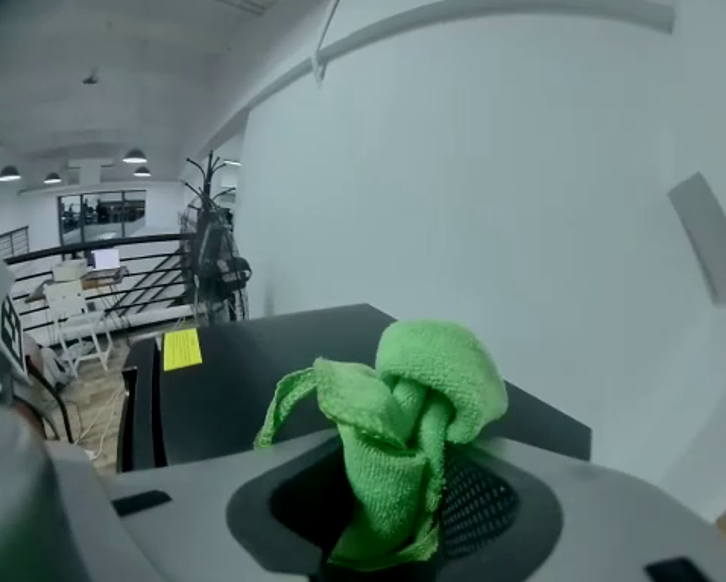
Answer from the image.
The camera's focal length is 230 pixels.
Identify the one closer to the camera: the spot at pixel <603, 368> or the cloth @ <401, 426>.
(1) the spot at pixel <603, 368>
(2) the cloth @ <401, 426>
(2) the cloth @ <401, 426>
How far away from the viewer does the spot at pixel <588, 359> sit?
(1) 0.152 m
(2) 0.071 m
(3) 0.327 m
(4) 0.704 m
(3) 0.327 m
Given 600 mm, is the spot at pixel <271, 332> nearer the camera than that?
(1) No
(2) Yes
(2) Yes
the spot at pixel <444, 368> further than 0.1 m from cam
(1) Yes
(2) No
(2) No
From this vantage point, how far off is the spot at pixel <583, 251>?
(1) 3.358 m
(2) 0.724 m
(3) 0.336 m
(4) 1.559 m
(3) 0.336 m
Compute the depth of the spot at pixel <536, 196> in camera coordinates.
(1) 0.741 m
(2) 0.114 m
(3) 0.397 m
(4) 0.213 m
(3) 0.397 m
